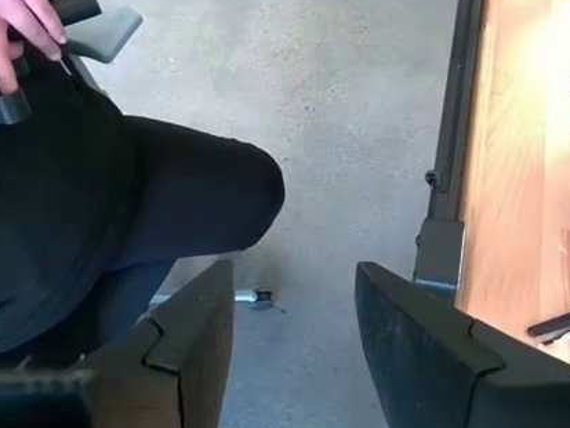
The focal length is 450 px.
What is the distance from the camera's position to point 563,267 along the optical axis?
1.047ft

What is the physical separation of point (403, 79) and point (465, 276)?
4.048ft

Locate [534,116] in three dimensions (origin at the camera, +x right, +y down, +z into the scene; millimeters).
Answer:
(201, -79, 371)

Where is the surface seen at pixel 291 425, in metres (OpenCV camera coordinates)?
(0.015, 0.502, 1.073)

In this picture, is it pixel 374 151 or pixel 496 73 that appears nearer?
pixel 496 73

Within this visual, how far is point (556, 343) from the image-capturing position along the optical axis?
0.300 meters

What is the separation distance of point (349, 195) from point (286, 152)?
249 millimetres

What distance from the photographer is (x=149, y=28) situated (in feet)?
5.802

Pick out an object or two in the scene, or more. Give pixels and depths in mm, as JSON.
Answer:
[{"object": "table", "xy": [536, 195], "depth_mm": 343}, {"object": "dark metal rail", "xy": [453, 111], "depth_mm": 383}]

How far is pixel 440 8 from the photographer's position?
60.49 inches

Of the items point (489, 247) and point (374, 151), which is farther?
point (374, 151)

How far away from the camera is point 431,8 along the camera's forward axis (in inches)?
60.67

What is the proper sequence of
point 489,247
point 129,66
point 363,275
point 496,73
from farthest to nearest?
point 129,66 → point 496,73 → point 489,247 → point 363,275

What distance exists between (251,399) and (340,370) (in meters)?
0.229

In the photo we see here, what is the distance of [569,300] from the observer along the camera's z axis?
31.0 centimetres

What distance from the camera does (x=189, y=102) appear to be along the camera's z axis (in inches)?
61.47

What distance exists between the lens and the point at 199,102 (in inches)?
61.16

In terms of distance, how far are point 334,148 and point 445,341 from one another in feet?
4.368
